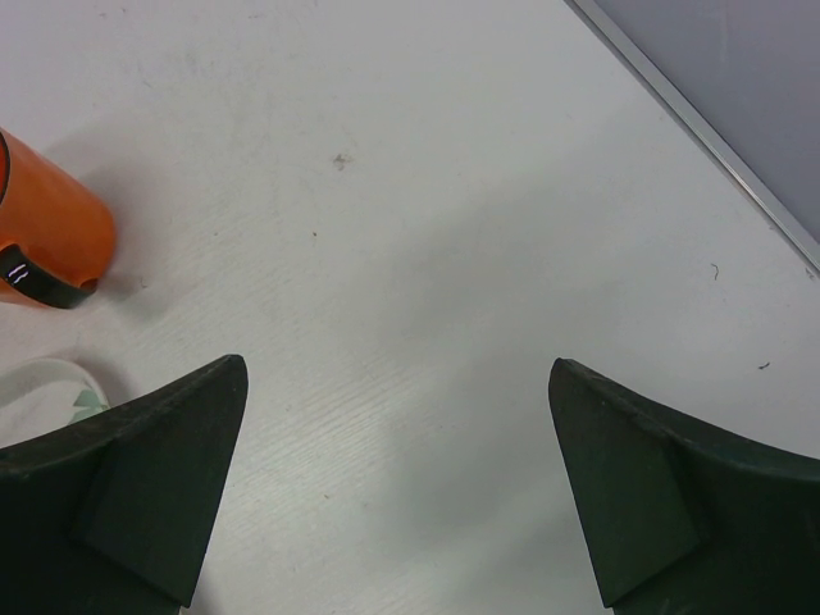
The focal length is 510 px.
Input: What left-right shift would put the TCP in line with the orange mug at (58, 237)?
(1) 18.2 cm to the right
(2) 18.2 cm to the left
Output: (2) 18.2 cm to the left
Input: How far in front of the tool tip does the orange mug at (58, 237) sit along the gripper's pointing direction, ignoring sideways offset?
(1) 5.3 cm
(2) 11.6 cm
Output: (2) 11.6 cm
